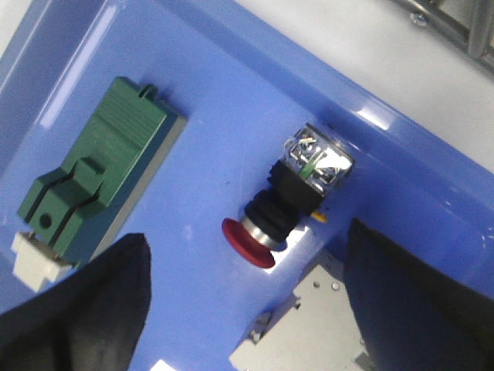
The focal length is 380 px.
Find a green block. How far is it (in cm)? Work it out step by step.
Location: (78, 205)
Opposite edges: (48, 243), (159, 101)
Size in the image = sqrt((159 - 48)^2 + (243 - 101)^2) = 180 px
Physical size ≈ 10.7 cm
Depth = focal length * physical size / size in the image = 380 * 10.7 / 180 = 22.6 cm
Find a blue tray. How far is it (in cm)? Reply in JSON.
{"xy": [245, 86], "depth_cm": 24.1}
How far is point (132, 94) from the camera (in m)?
0.230
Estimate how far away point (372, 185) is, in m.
0.222
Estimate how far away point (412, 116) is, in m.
0.218
